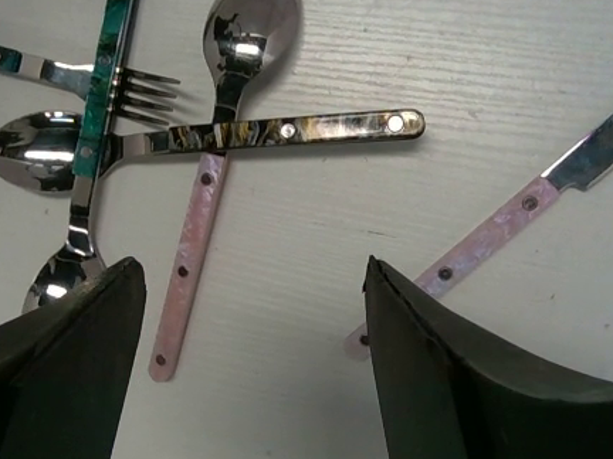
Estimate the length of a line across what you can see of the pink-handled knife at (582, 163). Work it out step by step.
Physical size ≈ 1.7 cm
Opposite edges: (571, 149), (597, 180)
Size in the image = sqrt((597 - 571)^2 + (180 - 149)^2) = 40 px
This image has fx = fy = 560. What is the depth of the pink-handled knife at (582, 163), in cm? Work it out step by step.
Depth = focal length * physical size / size in the image = 560 * 1.7 / 40 = 23.8 cm
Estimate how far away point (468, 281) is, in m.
0.24
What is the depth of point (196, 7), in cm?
27.2
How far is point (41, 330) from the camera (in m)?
0.09
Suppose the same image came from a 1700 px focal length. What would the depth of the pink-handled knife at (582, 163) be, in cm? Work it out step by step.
Depth = focal length * physical size / size in the image = 1700 * 1.7 / 40 = 72.2 cm
